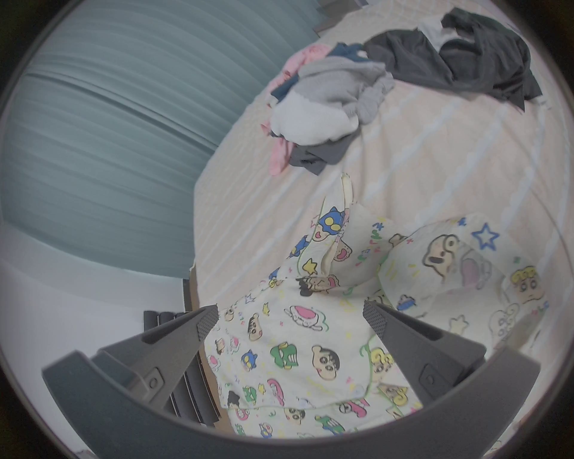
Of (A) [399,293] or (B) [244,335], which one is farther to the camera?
(B) [244,335]

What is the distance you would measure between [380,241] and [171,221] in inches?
65.03

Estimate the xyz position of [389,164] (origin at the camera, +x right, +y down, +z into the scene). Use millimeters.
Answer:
(144, -92, 185)

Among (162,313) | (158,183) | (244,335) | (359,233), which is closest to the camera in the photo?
(359,233)

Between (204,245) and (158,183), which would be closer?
(204,245)

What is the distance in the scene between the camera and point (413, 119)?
169mm

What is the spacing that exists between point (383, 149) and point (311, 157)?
0.396 feet

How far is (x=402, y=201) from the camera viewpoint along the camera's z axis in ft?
0.533

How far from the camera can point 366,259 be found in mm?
165

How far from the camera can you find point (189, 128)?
0.864 meters

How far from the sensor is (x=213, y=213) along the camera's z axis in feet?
1.832

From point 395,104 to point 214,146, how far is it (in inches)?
47.56

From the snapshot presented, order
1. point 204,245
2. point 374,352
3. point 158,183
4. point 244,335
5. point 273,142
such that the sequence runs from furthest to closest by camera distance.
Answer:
1. point 158,183
2. point 204,245
3. point 273,142
4. point 244,335
5. point 374,352

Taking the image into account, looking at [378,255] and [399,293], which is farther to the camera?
[378,255]

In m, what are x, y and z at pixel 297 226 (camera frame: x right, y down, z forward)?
(0.017, -0.004, 0.261)

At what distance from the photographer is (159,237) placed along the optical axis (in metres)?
1.293

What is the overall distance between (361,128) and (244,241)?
341 millimetres

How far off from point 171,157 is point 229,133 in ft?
1.784

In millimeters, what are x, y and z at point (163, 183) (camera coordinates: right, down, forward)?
(-1012, -381, 1030)

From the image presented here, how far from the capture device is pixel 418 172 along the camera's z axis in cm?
15.5

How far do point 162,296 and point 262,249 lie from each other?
1921 mm

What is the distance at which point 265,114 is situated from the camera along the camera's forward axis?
534mm

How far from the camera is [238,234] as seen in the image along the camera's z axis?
39.2 cm
